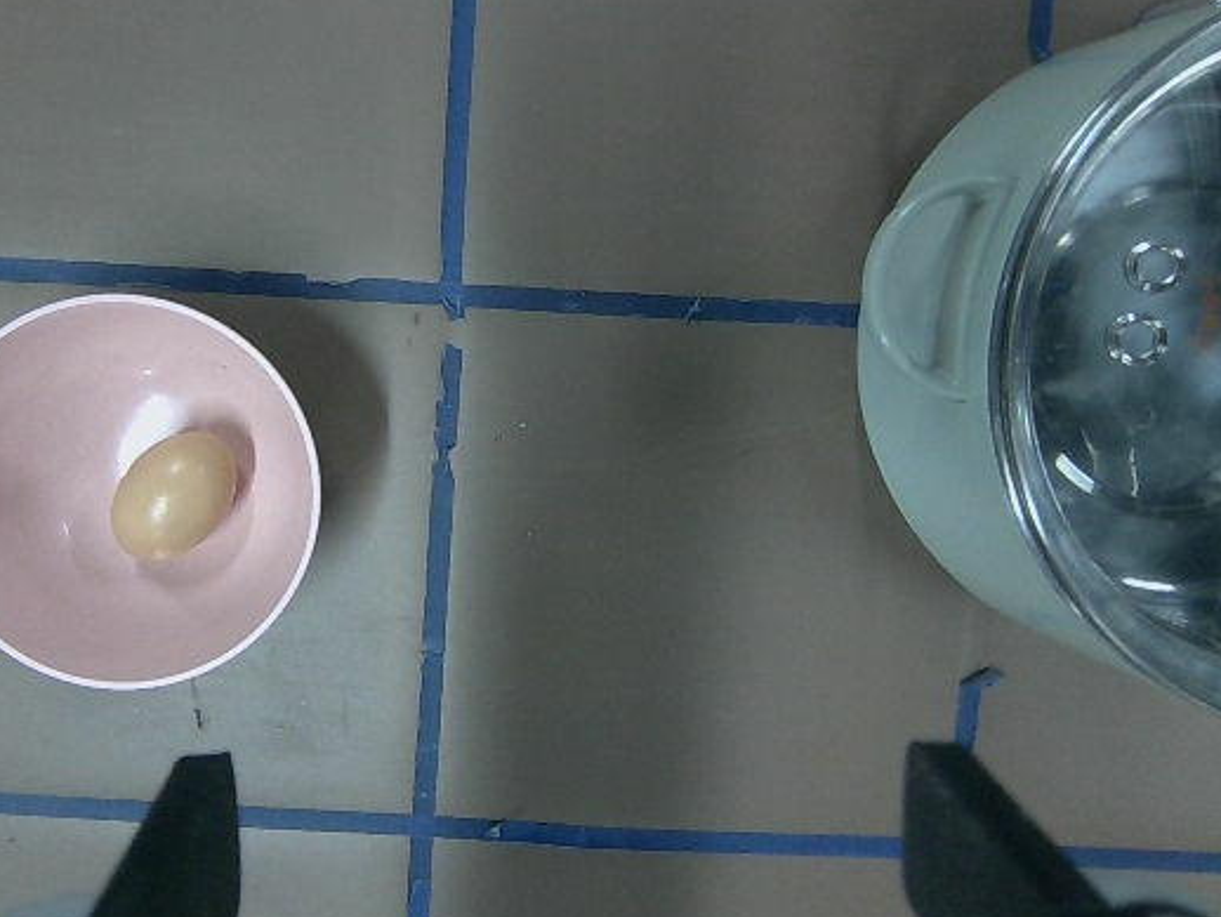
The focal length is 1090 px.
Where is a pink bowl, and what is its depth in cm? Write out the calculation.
Location: (43, 418)
Endpoints: (120, 295), (120, 687)
Span in pixels = 687 - 295 = 392 px
Real span ~ 15.0 cm
Depth = focal length * real span / span in pixels = 1090 * 15.0 / 392 = 41.7 cm
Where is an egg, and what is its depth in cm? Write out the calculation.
Location: (175, 491)
Endpoints: (122, 546), (225, 443)
Span in pixels = sqrt((225 - 122)**2 + (546 - 443)**2) = 146 px
Real span ~ 5.8 cm
Depth = focal length * real span / span in pixels = 1090 * 5.8 / 146 = 43.3 cm
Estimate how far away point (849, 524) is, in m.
0.476
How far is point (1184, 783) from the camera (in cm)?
48.5
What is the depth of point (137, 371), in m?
0.460
